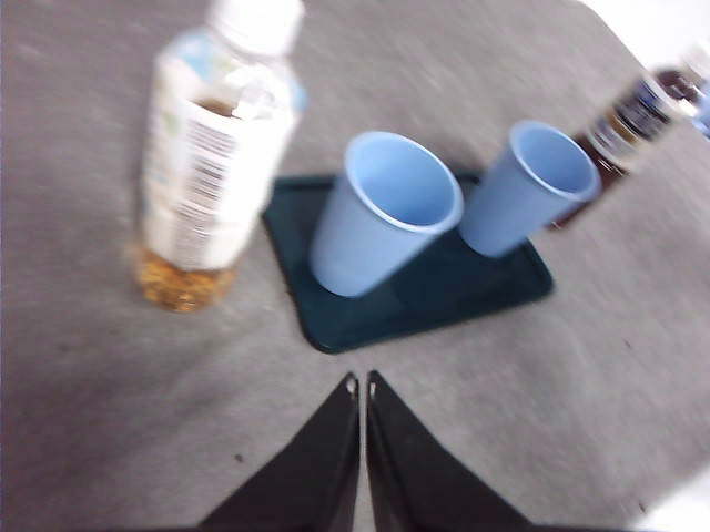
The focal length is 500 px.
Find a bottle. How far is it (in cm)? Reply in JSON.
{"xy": [227, 102], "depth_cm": 21.2}
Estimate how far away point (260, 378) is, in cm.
33.2
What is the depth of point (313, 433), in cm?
9.1
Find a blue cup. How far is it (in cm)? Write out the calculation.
Position in the image: (395, 198)
Edges: (311, 254), (436, 157)
Span in pixels = sqrt((436 - 311)^2 + (254 - 157)^2) = 158 px
True span: about 11.4 cm
Depth = focal length * true span / span in pixels = 500 * 11.4 / 158 = 36.1 cm
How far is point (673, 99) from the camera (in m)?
0.41
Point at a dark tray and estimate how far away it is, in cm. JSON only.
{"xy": [449, 285], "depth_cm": 44.0}
